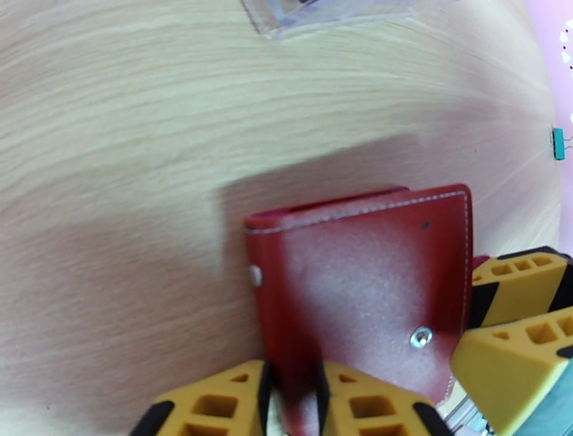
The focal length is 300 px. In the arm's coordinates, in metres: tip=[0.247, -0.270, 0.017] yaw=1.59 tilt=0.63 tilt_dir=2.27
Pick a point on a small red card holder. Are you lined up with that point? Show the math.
Small red card holder: at (353, 273)
Going straight down, the gripper lands at: (296, 371)
Offset right in the image ≈ 0.013 m
Offset up in the image ≈ 0.034 m
Image right, in the arm's axes = (cos(yaw), sin(yaw)) = (cos(1.59), sin(1.59)) = (-0.019, 1.000)
Image up, in the arm's axes = (-sin(yaw), cos(yaw)) = (-1.000, -0.019)
Move = offset right · image right + offset up · image up = 0.013 · (-0.019, 1.000) + 0.034 · (-1.000, -0.019) = (-0.034, 0.012) m
Target = tip + move = (0.247, -0.270) + (-0.034, 0.012) = (0.213, -0.258) m
Distance to move = √((-0.034)² + 0.012²) = 0.036 m
Lined up (within 0.02 m)? 0.036 ≥ 0.02, so no
